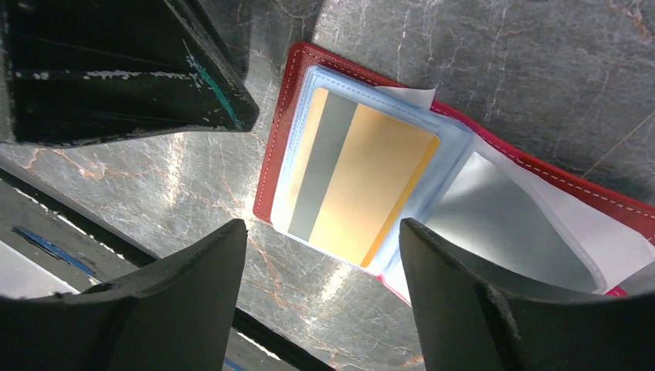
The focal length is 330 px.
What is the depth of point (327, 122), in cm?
14.2
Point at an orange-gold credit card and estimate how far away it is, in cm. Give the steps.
Location: (364, 154)
Edge pixels: (296, 158), (404, 203)
Size in pixels = √((404 - 296)² + (203 - 158)²) = 117 px
True size ≈ 5.4 cm
Depth = focal length · true size / size in pixels = 330 · 5.4 / 117 = 15.2 cm
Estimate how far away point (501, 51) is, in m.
0.12
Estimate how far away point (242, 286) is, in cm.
25.2
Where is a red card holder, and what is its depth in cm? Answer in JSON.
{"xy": [631, 212], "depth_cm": 12.4}
